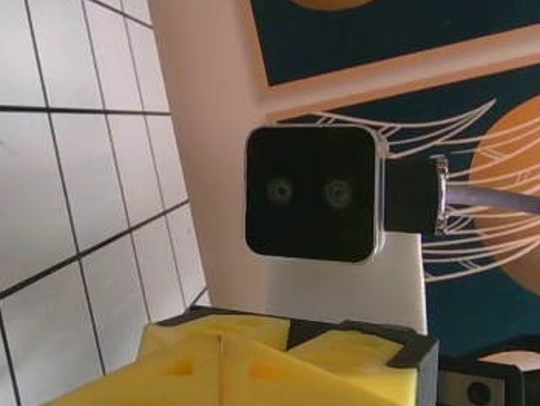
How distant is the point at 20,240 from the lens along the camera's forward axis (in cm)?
33.7

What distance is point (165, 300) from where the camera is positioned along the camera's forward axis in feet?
1.827

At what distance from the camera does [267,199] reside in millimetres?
194

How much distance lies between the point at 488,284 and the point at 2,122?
0.570 meters

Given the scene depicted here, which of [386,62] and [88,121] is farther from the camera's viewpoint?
[386,62]

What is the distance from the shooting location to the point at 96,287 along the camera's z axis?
1.381 feet

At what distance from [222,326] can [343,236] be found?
56 mm

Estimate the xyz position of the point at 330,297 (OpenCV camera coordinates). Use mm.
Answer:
(19, 30, 201)

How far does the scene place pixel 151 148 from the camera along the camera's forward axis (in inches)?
23.51

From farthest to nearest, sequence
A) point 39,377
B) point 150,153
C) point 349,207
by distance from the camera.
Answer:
1. point 150,153
2. point 39,377
3. point 349,207

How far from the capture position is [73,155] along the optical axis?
42.1cm

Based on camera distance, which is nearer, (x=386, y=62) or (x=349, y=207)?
(x=349, y=207)

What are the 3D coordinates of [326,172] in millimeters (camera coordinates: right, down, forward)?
(17, -10, 189)

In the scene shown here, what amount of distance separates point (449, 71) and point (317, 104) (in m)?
0.152

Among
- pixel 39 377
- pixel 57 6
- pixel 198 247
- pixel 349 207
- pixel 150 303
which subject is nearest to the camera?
pixel 349 207

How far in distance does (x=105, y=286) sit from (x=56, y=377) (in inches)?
3.77

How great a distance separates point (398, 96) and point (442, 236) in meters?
0.167

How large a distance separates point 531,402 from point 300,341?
11.9cm

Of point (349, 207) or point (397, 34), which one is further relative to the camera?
point (397, 34)

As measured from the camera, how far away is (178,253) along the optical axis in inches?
24.30

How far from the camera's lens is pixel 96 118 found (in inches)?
18.48

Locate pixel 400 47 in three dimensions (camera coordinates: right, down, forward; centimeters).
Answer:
(14.8, -17.8, 70.0)

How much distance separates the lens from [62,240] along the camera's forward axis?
38.4 cm
